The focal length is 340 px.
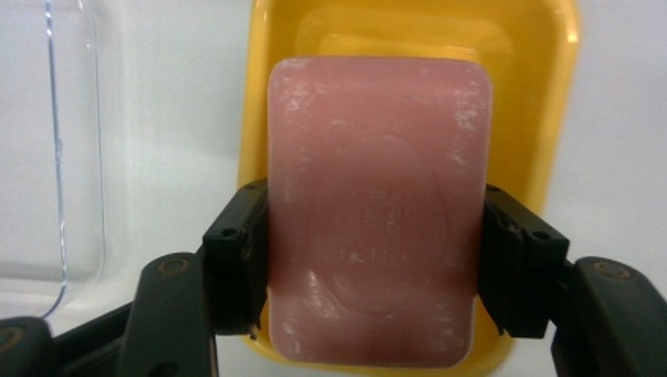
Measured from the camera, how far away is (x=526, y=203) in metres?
0.100

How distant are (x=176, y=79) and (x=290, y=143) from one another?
89mm

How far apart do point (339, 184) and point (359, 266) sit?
0.018 m

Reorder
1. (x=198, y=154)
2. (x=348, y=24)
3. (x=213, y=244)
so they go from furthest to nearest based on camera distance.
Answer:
(x=198, y=154) → (x=348, y=24) → (x=213, y=244)

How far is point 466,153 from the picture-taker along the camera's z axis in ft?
0.226

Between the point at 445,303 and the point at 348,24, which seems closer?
the point at 445,303

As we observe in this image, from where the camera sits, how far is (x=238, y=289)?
69 millimetres

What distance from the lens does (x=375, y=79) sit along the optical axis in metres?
0.068

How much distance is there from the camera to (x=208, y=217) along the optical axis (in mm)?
142

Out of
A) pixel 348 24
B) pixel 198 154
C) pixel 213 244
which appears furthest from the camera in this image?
pixel 198 154

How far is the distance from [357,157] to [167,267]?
0.043 metres

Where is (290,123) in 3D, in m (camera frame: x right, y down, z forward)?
(-0.009, -0.014, 0.070)

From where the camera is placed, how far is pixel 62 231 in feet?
0.480

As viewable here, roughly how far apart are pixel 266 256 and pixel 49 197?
12.4 cm

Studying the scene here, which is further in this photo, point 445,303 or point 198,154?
point 198,154

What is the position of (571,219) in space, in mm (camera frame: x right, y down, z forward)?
(95, 12, 135)

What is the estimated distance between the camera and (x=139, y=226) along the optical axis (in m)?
0.144

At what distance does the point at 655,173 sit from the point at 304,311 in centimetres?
14.5

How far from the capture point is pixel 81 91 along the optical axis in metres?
0.136

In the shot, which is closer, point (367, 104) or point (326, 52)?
point (367, 104)

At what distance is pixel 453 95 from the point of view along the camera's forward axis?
2.66 inches

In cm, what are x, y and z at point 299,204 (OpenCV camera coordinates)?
(-0.7, 0.3, 7.2)

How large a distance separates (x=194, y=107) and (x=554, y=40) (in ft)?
0.406
